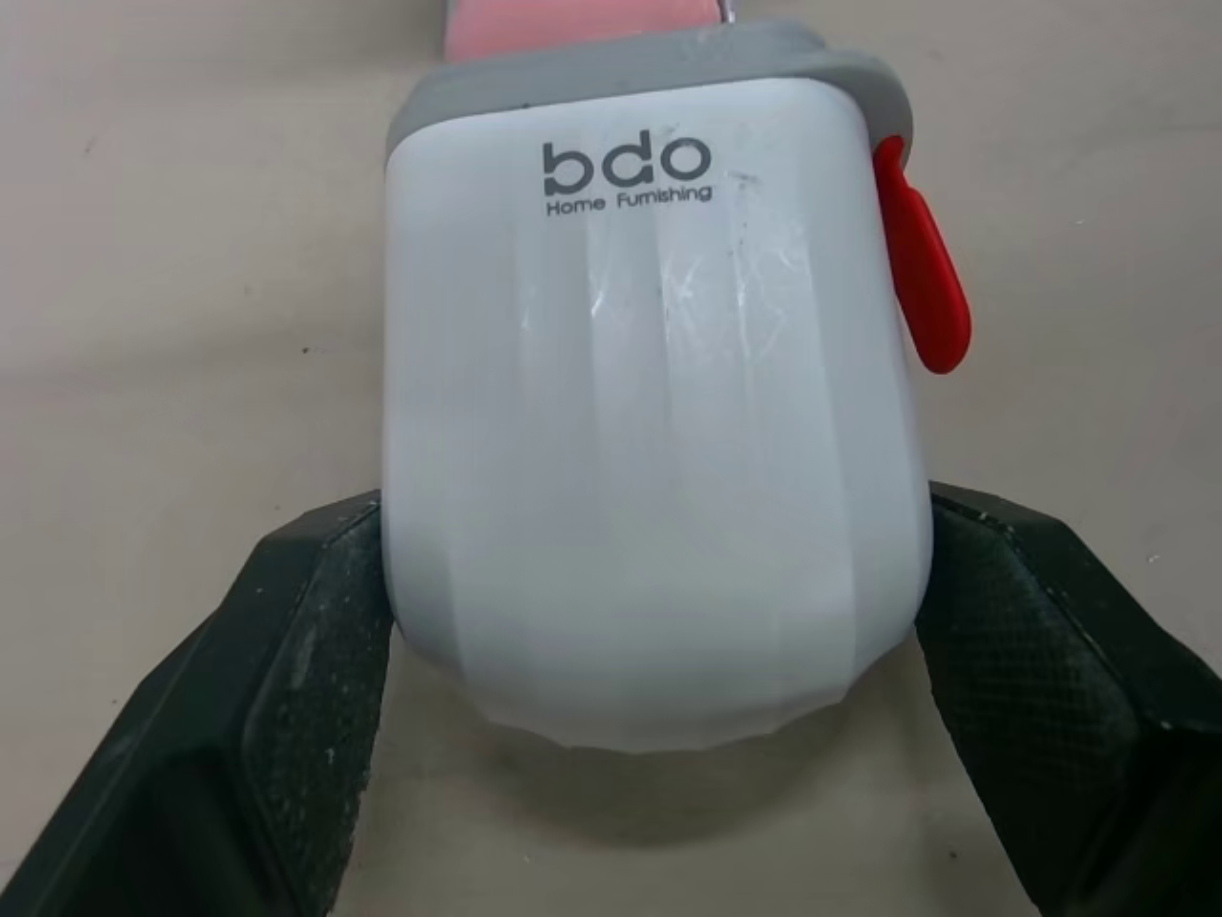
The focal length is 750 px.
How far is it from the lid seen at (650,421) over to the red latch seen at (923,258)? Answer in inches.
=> roughly 1.9 in
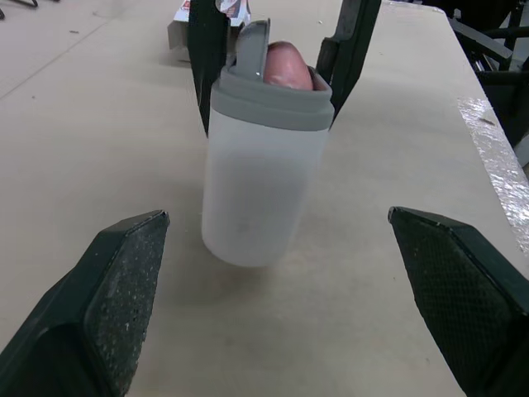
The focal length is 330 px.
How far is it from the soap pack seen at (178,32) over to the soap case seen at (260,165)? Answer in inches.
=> roughly 8.8 in
